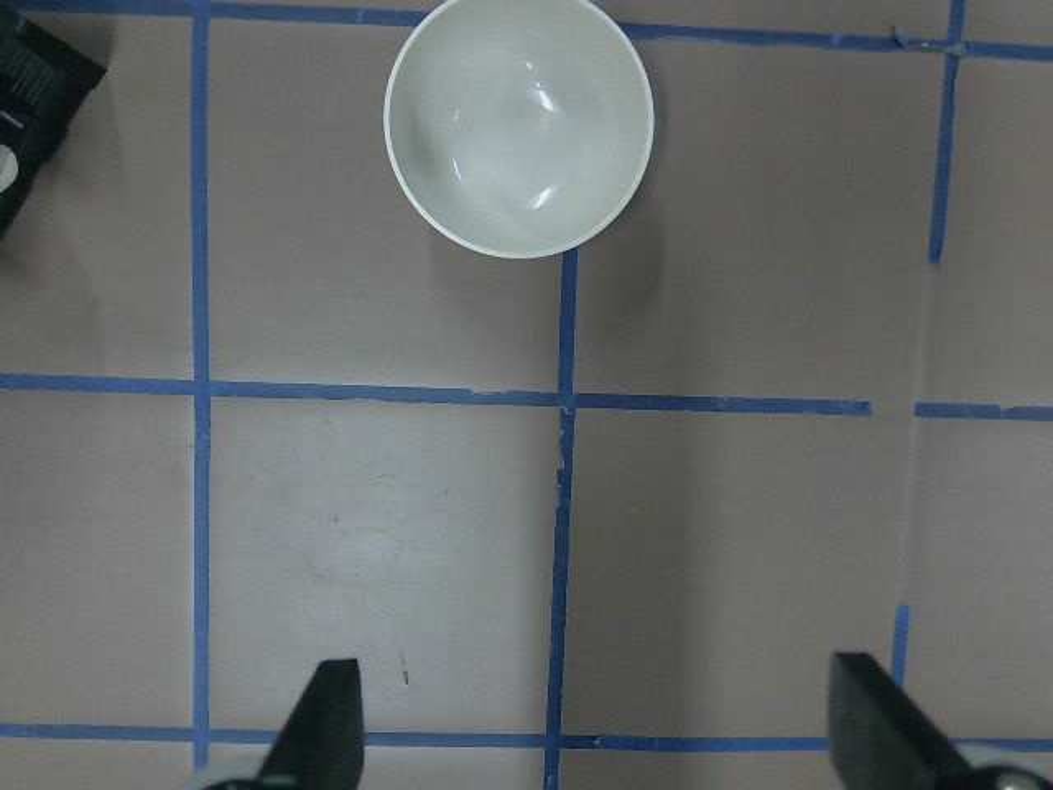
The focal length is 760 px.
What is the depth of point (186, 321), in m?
0.494
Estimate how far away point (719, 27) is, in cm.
48.9
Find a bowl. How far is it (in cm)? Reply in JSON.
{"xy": [520, 107], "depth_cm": 48.8}
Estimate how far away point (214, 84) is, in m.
0.481
